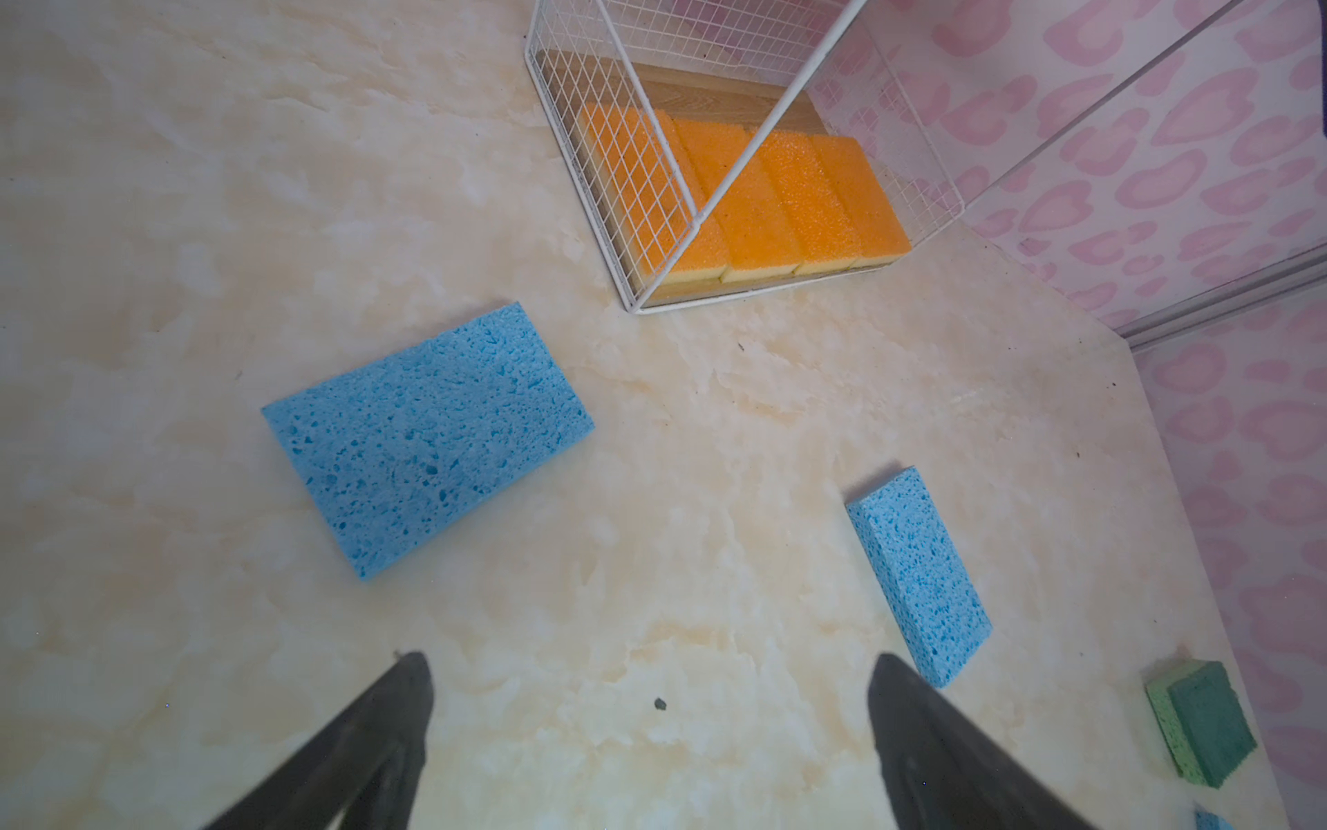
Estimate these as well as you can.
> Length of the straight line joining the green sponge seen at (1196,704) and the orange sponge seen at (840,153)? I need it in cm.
54.7 cm
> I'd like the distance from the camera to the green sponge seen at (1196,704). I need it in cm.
40.4 cm
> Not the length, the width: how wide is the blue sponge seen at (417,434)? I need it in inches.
2.9 in
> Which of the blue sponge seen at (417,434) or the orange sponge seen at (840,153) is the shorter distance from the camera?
the blue sponge
